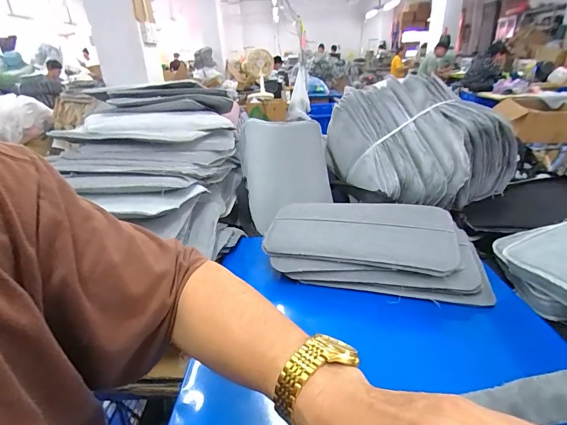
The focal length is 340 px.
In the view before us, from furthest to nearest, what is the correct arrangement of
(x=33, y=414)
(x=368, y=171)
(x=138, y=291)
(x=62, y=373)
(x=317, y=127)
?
(x=317, y=127) > (x=368, y=171) > (x=138, y=291) > (x=62, y=373) > (x=33, y=414)

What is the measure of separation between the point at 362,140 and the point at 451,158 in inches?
9.85

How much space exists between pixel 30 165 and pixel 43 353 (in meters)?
0.13

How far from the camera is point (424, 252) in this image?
0.58 metres

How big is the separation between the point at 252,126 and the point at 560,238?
827 mm

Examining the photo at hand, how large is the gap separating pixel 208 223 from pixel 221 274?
36.3 cm

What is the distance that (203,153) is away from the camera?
798 millimetres

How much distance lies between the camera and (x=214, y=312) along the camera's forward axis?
0.978 ft

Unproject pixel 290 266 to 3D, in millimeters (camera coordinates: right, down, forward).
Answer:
(14, 102, 641)

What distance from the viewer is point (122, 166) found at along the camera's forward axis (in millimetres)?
740

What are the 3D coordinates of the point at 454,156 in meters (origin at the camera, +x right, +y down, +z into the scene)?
(0.389, -0.128, 0.766)

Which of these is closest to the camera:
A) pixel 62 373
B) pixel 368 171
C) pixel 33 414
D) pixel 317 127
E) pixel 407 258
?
pixel 33 414

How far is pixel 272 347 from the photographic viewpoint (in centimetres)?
26.0

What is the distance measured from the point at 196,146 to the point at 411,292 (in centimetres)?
57.7

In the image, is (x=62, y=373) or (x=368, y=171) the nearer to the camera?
(x=62, y=373)

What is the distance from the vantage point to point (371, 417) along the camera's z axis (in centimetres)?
19.2

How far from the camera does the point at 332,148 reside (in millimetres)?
1023

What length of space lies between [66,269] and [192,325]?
0.12 metres

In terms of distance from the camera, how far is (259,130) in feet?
3.56

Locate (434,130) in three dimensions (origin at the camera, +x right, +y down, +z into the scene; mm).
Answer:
(361, -196, 807)

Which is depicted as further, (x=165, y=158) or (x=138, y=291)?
(x=165, y=158)

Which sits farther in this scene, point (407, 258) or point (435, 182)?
point (435, 182)

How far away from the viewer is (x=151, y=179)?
0.67m
